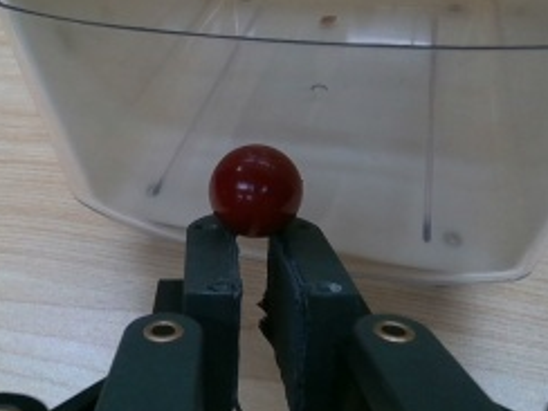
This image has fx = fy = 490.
Between point x=403, y=3 and point x=288, y=254, the one more in the foreground is point x=288, y=254.
From the viewpoint of this photo, point x=126, y=257 is 16.9 cm away.
The segment joining point x=403, y=3 and point x=373, y=245 has a length of 15.0 cm.
Along the camera's viewing axis, point x=373, y=245 is 17.0 cm out.
The actual distance between point x=288, y=254 and point x=358, y=387 is close to 2.7 cm.
Point x=373, y=216 lies at roughly 17.7 cm from the camera.
When point x=358, y=387 and point x=50, y=311 are compared by distance to the camera, the closer is point x=358, y=387.
Between point x=373, y=216 and point x=50, y=311, the distance is 11.6 cm.
